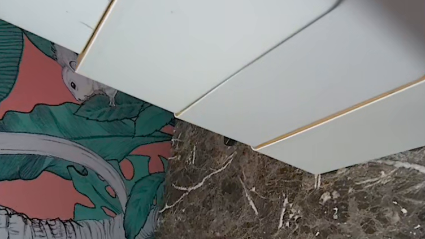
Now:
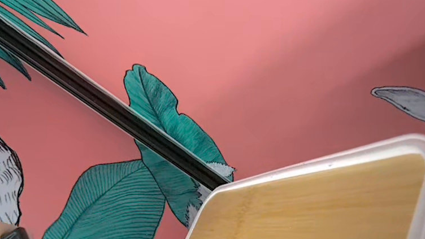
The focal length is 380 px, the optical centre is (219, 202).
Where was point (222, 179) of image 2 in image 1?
hidden
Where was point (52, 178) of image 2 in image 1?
out of view
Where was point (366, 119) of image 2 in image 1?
out of view
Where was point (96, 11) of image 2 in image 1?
out of view
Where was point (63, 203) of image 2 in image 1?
out of view
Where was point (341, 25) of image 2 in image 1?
out of view
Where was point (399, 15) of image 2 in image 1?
out of view
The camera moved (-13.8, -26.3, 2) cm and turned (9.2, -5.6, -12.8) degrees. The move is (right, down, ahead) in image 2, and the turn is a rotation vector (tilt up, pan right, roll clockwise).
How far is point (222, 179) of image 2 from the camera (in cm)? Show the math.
Match in image 1: hidden, so can't triangulate
Depth by eye: about 88.9 cm
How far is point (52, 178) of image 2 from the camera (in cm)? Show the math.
Match in image 1: out of view, so can't triangulate
Depth by eye: about 73.4 cm
